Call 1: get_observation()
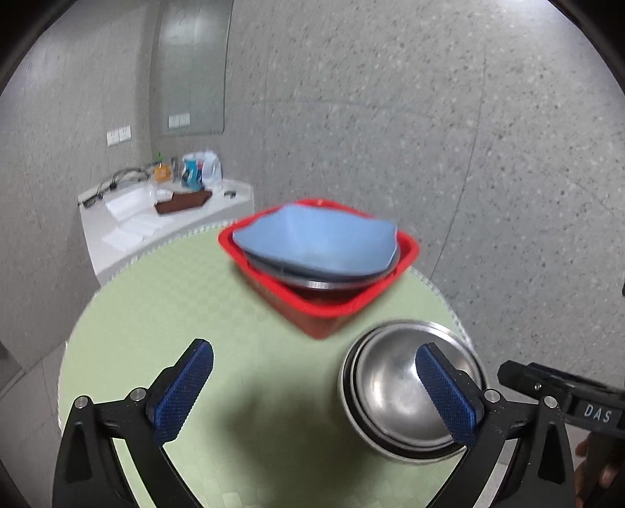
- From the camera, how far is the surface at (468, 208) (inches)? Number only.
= 16.4
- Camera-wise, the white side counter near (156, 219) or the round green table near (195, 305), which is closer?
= round green table
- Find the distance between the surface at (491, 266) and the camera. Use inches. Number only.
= 17.1
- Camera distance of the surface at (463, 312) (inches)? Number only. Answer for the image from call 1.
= 20.9
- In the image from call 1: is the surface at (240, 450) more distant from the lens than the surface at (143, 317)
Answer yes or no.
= no
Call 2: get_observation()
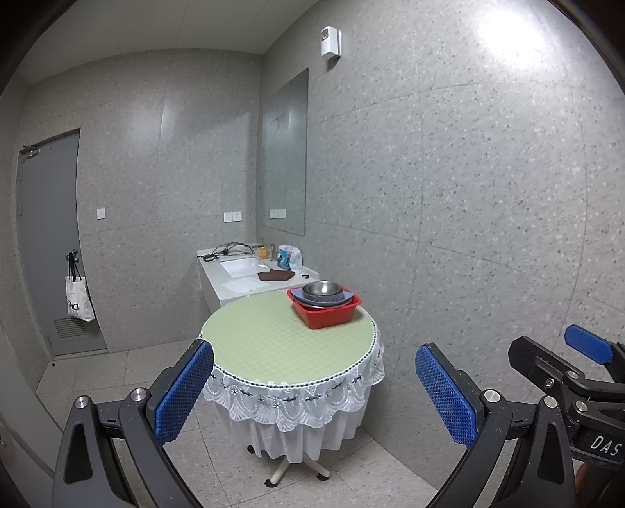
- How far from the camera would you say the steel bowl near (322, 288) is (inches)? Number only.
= 33.9
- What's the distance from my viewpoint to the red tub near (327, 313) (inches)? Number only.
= 29.9
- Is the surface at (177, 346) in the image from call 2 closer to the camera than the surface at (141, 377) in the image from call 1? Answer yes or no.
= no
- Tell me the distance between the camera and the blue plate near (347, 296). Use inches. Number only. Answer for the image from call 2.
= 32.6
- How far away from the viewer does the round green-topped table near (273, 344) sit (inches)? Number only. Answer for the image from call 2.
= 27.3
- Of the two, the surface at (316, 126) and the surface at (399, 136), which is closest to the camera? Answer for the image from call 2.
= surface at (399, 136)
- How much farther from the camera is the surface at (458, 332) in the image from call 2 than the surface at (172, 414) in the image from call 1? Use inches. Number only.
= 26.2
